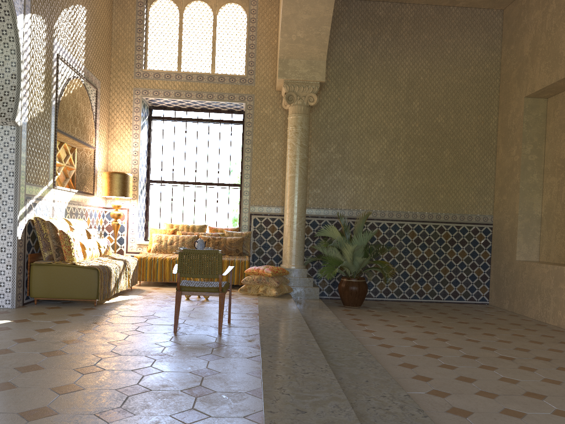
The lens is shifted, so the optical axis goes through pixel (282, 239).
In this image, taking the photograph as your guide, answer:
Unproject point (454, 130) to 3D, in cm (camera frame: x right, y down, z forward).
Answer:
(486, -309, 1380)

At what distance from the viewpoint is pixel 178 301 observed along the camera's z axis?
23.6ft

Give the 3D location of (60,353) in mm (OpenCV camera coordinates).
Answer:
(-2572, 1326, 5672)

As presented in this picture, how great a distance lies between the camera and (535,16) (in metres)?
12.2

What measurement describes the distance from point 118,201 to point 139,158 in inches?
51.6

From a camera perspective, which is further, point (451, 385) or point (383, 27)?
point (383, 27)

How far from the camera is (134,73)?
13.3m

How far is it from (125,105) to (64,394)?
413 inches

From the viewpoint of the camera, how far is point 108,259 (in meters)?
10.3

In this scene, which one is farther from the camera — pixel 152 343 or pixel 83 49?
pixel 83 49

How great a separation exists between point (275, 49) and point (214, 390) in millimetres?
11069

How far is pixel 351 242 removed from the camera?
12138 millimetres

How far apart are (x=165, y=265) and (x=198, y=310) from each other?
139 inches

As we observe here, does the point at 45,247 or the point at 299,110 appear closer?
the point at 45,247

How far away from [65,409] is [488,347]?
7041 millimetres

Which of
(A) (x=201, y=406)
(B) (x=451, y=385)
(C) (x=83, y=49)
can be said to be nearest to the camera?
(A) (x=201, y=406)

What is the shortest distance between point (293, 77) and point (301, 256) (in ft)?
15.1

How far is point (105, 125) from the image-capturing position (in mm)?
12982

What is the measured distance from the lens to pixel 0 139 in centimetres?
826

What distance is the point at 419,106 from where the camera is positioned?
13723 millimetres

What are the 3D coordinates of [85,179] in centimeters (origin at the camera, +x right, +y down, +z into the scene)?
(-481, -146, 1195)

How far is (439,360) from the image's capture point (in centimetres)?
752

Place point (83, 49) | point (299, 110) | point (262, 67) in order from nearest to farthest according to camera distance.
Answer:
point (83, 49), point (299, 110), point (262, 67)
